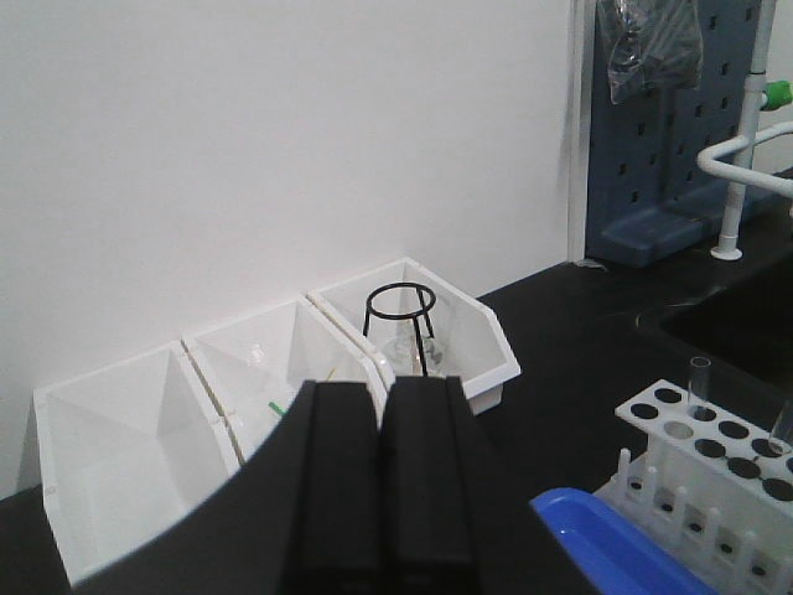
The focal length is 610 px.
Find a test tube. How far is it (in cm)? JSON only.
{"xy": [700, 365], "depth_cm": 53.6}
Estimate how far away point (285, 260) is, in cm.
76.4
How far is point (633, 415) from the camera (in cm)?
56.3
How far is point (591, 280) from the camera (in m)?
0.986
